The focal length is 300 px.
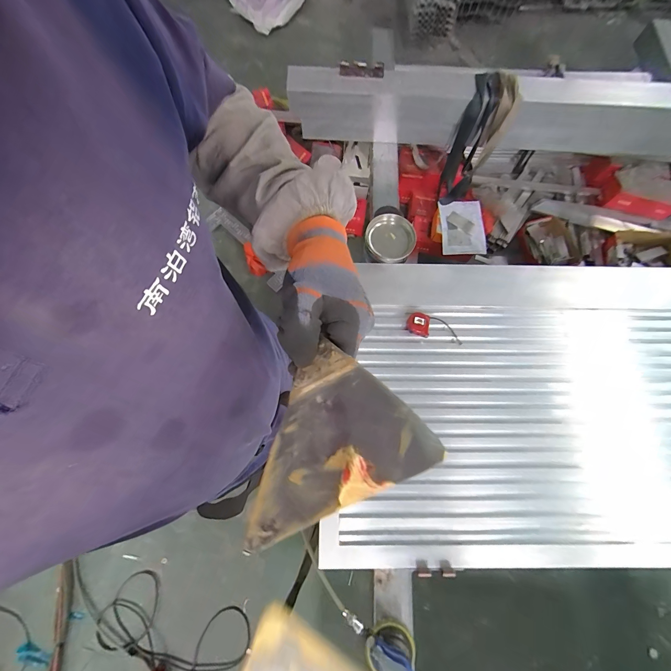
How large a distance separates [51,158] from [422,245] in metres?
1.431

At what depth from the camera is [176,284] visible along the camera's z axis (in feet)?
0.635

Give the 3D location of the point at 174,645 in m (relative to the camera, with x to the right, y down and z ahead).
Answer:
(-0.566, 1.087, 1.059)

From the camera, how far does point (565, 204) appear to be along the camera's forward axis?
1393 millimetres

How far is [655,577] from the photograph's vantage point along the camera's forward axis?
1150mm

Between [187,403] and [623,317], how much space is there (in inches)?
46.68

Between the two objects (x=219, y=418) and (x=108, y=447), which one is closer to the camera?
(x=108, y=447)

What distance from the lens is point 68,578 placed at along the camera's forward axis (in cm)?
110.1

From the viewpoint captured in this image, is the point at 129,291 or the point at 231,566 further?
the point at 231,566

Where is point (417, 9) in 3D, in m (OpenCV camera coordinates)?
(0.406, -1.606, 1.486)

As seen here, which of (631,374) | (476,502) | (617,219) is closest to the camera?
(476,502)

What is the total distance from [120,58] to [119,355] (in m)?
0.167

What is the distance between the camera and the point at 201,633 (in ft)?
3.512

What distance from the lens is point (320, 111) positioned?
3.229ft

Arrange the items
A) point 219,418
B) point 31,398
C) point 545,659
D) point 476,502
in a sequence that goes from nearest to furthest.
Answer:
point 31,398 → point 219,418 → point 476,502 → point 545,659

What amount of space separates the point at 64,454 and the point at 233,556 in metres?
1.251

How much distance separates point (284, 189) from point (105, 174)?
142 millimetres

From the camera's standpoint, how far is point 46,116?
0.134 meters

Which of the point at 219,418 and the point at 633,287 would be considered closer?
the point at 219,418

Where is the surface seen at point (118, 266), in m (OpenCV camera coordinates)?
(-0.117, -0.037, 0.163)

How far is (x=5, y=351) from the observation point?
0.132m

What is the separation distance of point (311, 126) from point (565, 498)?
1.368 m

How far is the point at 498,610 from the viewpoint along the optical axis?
111.6 centimetres
